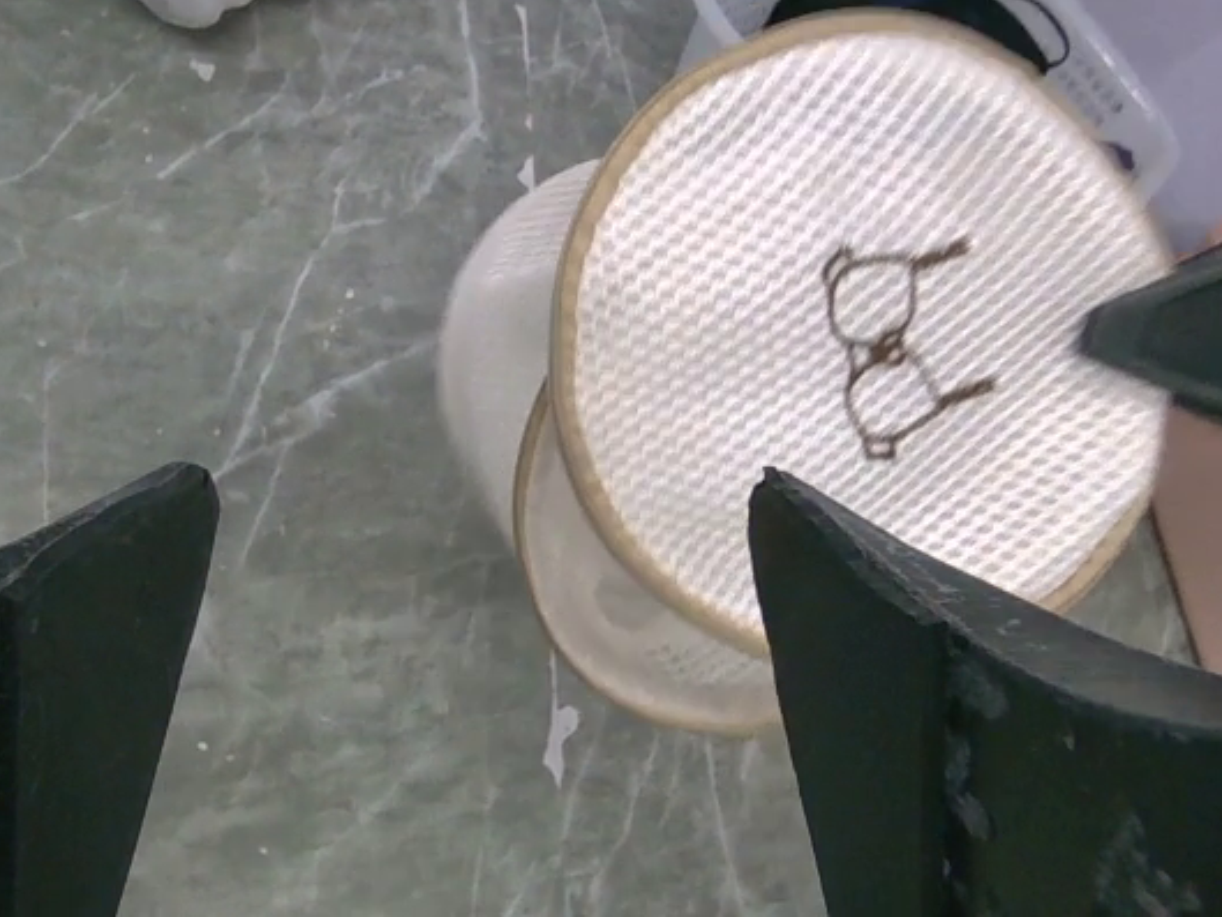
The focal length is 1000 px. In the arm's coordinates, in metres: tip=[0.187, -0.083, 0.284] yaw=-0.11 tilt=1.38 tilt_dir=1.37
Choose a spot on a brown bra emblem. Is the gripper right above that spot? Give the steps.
Brown bra emblem: at (892, 375)
Going straight down, the gripper lands at: (174, 713)
Gap right in the picture: about 0.124 m
Gap up in the picture: about 0.060 m
Picture right, in the arm's axes = (cos(yaw), sin(yaw)) = (cos(-0.11), sin(-0.11)) = (0.994, -0.110)
Picture up, in the arm's axes = (-sin(yaw), cos(yaw)) = (0.110, 0.994)
Move = gap right * picture right + gap up * picture up = 0.124 * (0.994, -0.110) + 0.060 * (0.110, 0.994) = (0.130, 0.046) m
Goal = tip + move = (0.187, -0.083) + (0.130, 0.046) = (0.317, -0.037) m
Distance to move = sqrt(0.130^2 + 0.046^2) = 0.138 m
Lined up (within 0.02 m)? 0.138 >= 0.02, so no
